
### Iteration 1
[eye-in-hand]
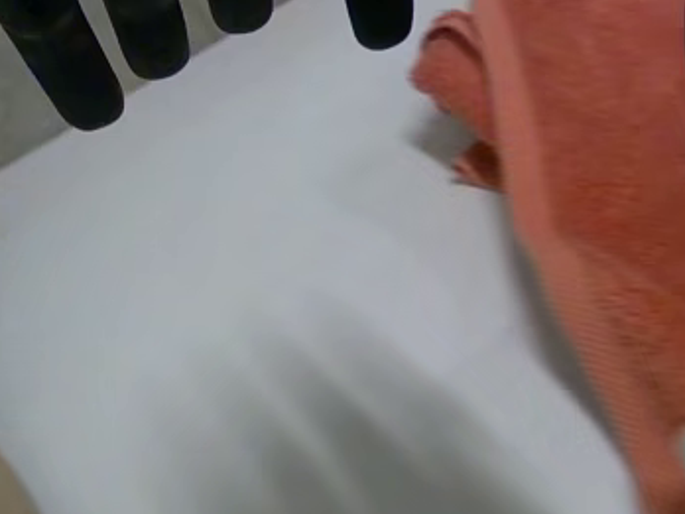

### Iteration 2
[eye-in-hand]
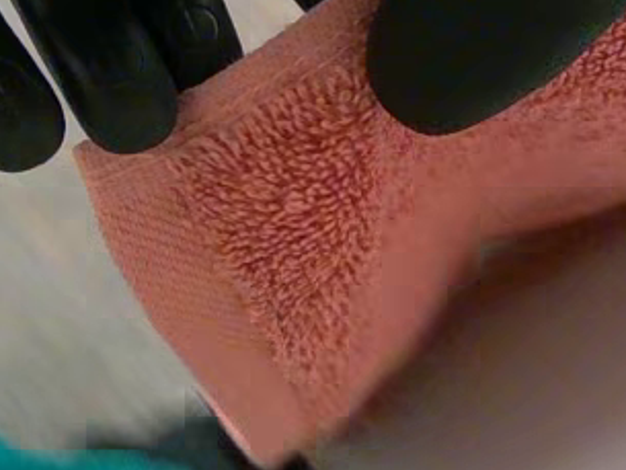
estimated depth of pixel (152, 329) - 0.54 m.
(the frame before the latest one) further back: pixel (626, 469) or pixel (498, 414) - Pixel (498, 414).
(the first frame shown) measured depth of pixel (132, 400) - 0.33 m.
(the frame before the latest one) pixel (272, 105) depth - 0.53 m.
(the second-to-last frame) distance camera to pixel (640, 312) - 0.21 m.
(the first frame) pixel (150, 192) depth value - 0.50 m.
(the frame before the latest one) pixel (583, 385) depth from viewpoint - 0.24 m.
